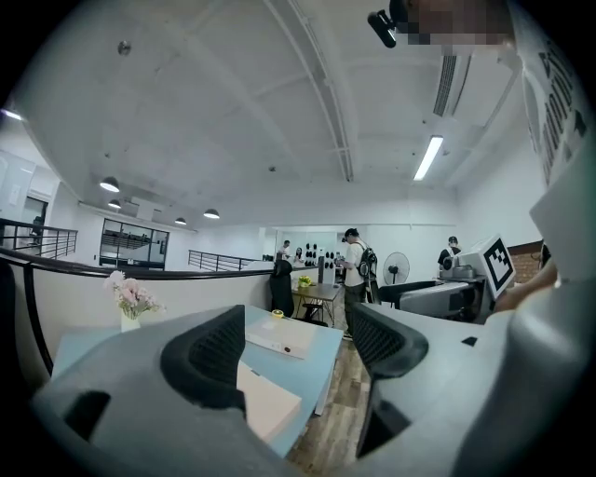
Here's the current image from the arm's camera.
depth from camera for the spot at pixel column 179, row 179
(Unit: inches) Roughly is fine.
154 inches.
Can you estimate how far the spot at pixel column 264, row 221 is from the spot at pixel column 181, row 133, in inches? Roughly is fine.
135 inches.
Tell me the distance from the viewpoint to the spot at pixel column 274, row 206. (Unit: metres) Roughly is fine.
4.56 metres.
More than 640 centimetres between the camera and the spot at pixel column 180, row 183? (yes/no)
No.
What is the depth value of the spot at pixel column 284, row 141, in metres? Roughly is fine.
2.72 metres.
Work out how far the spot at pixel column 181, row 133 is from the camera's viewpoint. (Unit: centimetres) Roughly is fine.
223 centimetres.
